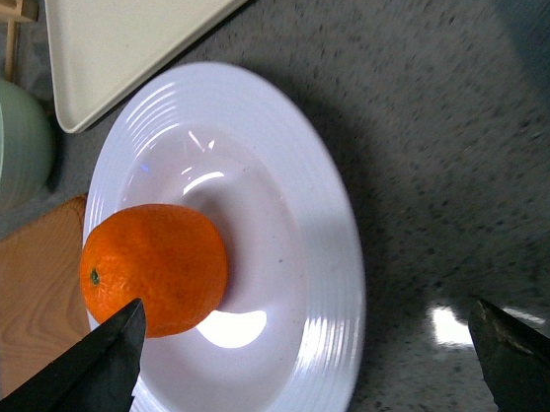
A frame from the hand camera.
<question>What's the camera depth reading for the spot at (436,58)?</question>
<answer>15.3 centimetres</answer>
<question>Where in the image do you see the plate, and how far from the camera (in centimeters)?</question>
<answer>(331,215), 15.2 centimetres</answer>
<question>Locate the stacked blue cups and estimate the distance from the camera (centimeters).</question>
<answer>not visible</answer>
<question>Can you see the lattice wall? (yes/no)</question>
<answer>no</answer>
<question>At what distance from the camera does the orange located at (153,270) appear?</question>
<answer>17.5 centimetres</answer>
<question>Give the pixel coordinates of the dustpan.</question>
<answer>no dustpan in this image</answer>
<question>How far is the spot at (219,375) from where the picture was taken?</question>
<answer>21.4 centimetres</answer>
